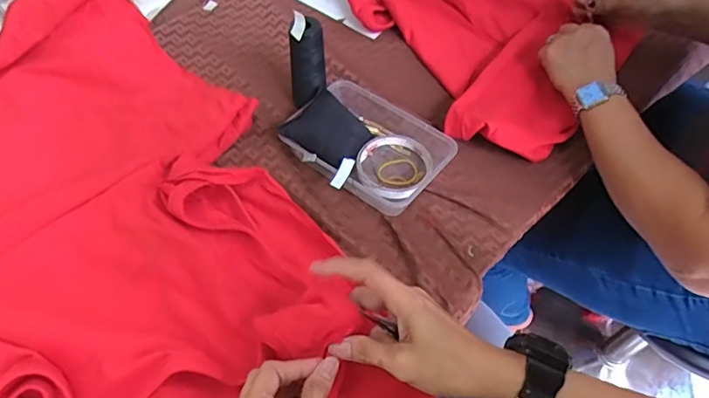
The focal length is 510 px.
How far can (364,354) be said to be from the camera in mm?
403

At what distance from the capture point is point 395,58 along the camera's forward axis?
2.279ft

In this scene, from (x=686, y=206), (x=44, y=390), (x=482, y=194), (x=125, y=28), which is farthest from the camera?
(x=125, y=28)

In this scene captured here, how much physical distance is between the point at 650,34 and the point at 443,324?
0.576 metres

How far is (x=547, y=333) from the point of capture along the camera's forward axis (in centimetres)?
111.2

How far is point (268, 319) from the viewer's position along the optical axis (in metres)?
0.429

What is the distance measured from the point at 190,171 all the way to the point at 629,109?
0.472 metres

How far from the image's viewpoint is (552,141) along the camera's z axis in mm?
589

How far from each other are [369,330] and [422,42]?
0.429 m

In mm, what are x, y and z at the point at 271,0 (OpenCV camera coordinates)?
(-120, -289, 743)

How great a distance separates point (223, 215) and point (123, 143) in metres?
0.151

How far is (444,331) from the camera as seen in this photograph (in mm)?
388

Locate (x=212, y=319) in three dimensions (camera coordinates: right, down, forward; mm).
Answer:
(-129, 109, 465)

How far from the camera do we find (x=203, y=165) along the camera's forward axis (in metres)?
0.535

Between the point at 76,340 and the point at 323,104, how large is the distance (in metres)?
0.335

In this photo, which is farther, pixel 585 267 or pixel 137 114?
pixel 585 267

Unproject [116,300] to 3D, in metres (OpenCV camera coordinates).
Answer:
(-0.219, 0.093, 0.469)

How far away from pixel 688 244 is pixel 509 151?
0.200 m

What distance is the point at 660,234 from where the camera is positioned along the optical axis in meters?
0.495

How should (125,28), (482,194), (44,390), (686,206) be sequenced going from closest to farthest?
(44,390) → (686,206) → (482,194) → (125,28)

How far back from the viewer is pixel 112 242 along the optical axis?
491 mm

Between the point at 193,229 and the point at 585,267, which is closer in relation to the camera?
the point at 193,229

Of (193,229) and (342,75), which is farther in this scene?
(342,75)
